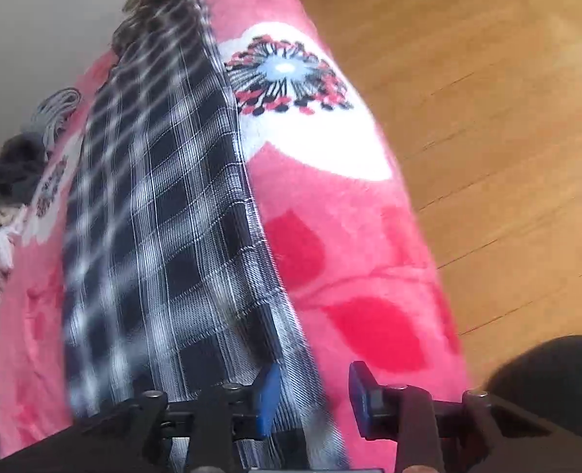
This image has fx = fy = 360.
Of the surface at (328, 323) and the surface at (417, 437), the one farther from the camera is the surface at (328, 323).
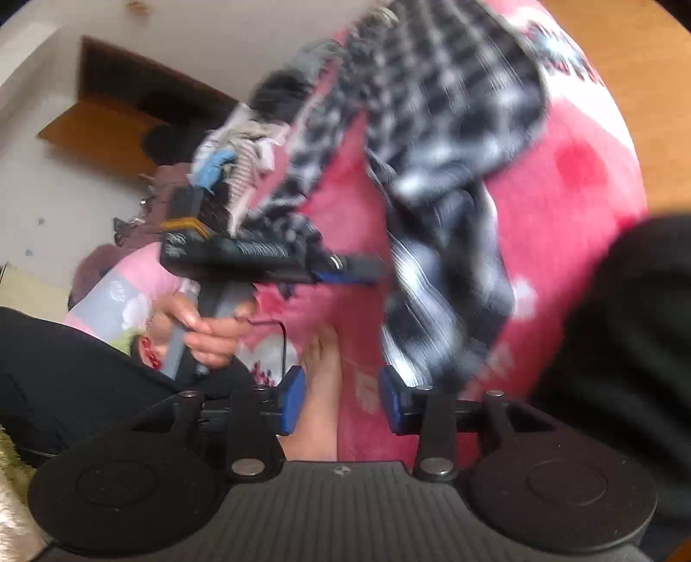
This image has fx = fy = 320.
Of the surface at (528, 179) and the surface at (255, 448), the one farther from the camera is the surface at (528, 179).
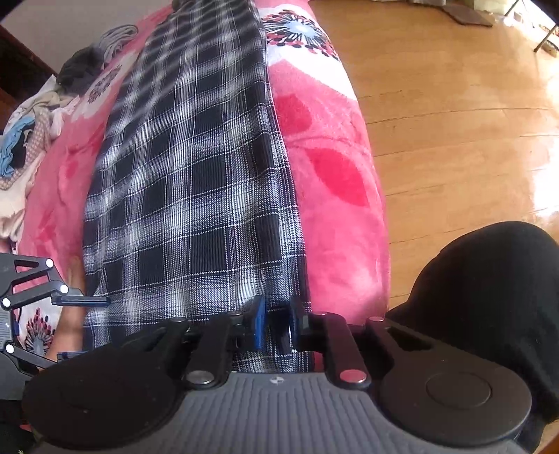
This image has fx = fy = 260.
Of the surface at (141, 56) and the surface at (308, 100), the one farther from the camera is the surface at (141, 56).
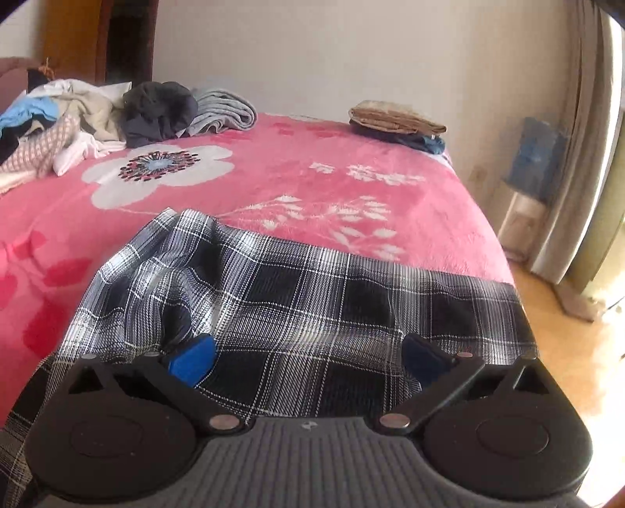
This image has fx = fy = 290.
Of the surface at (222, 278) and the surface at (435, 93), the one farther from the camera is the surface at (435, 93).
